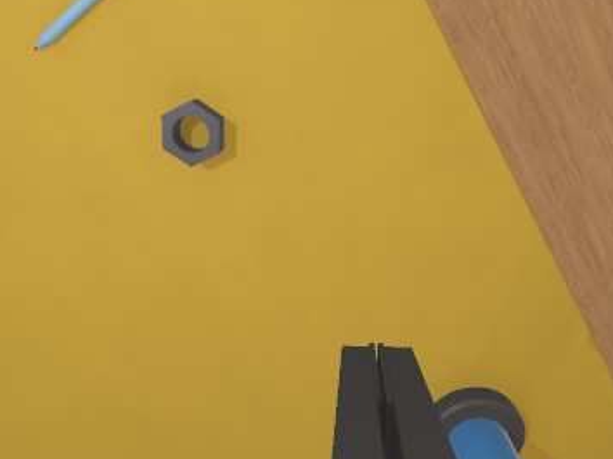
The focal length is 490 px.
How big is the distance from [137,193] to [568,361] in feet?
1.265

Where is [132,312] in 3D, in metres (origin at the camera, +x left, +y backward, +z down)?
(0.142, -0.408, 0.069)

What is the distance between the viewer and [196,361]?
0.422 m

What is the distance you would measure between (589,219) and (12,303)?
140.2 centimetres

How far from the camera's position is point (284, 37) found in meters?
0.340

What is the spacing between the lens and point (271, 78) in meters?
0.348

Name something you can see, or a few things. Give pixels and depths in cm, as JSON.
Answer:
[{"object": "nut", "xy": [179, 142], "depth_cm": 35.1}]

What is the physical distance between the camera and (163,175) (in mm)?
372

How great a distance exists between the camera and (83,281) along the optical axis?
0.400 meters

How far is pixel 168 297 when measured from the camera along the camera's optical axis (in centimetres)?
40.3

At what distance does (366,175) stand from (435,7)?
0.997 meters

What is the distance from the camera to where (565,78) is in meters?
1.235

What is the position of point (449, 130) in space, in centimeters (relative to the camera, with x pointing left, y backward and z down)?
(-10.4, -35.6, -7.1)

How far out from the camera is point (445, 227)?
37.9cm
